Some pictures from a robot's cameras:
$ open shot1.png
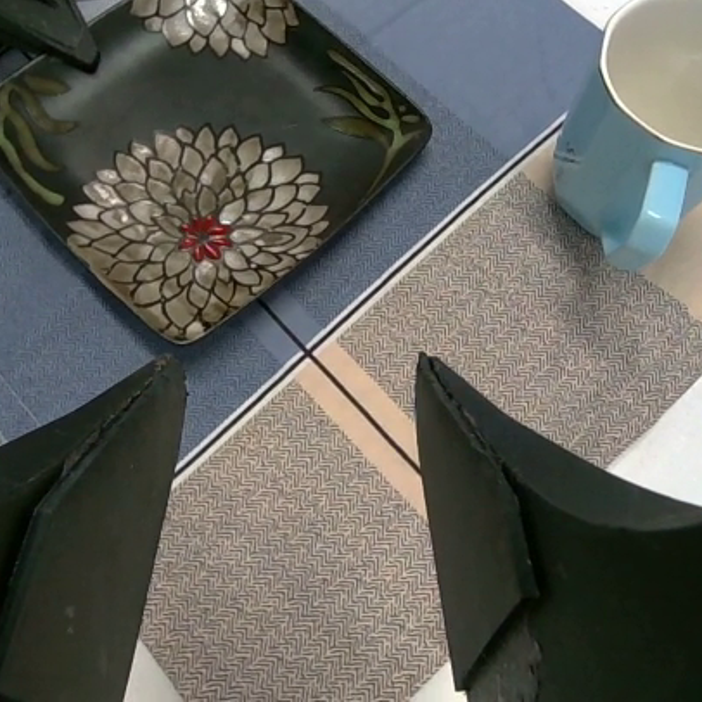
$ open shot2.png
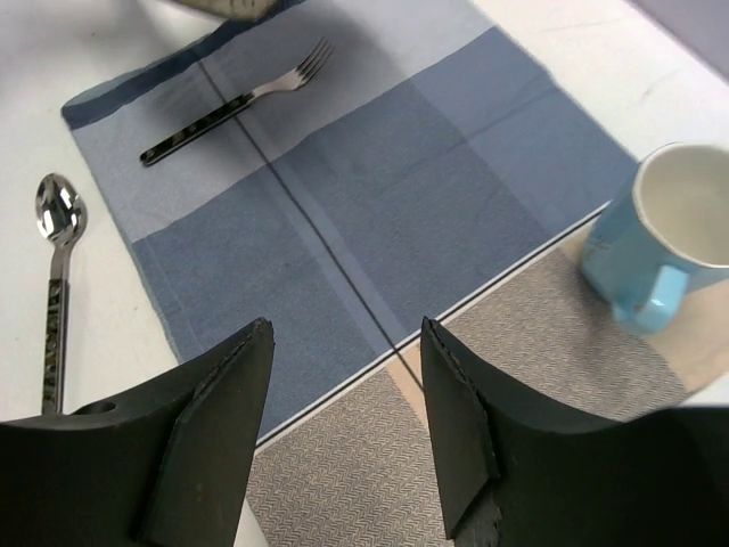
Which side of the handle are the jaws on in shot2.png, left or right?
Right

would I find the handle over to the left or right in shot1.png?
Right

